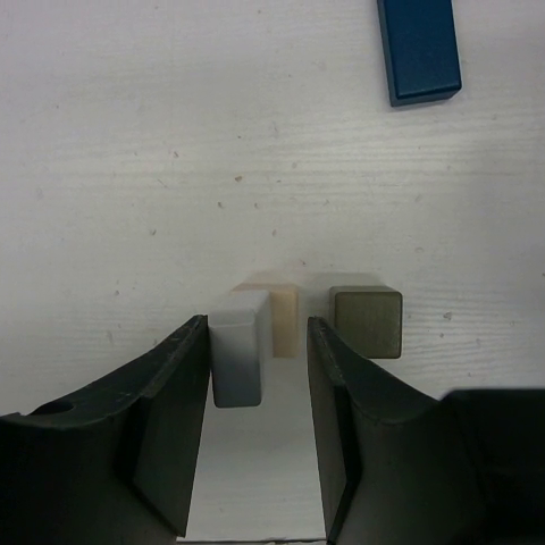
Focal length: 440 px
Query: If they were matching objects, which would take up fewer pixels in this wrist-camera shot, the pale grey block seen at (236, 362) or the tan block seen at (284, 318)?
Result: the tan block
Query: Someone ordered these by distance from the lens, farthest first: the pale grey block seen at (236, 362), then the tan block seen at (284, 318). Is that wrong or correct?
Result: wrong
Query: Would nudging the dark grey cube seen at (366, 323) a little to the left in the camera's view make the gap between the dark grey cube seen at (366, 323) and the gripper larger or smaller?
Result: smaller
Query: If the photo were rotated 90 degrees clockwise, would the tan block seen at (284, 318) appear below or above the dark grey cube seen at (366, 323)?
Result: above
